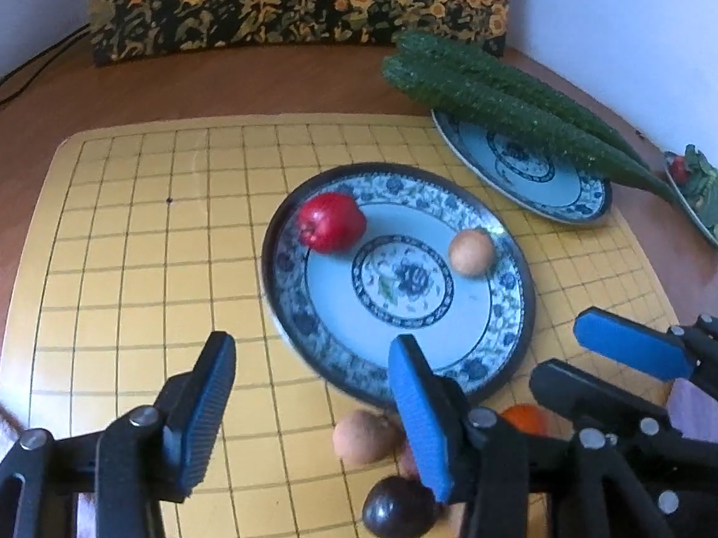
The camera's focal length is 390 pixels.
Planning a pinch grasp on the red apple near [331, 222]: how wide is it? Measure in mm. 34 mm.
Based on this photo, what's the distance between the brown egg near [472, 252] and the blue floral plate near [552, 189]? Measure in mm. 140 mm.
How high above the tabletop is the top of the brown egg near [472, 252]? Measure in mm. 31 mm.
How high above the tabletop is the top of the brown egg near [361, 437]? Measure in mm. 22 mm.
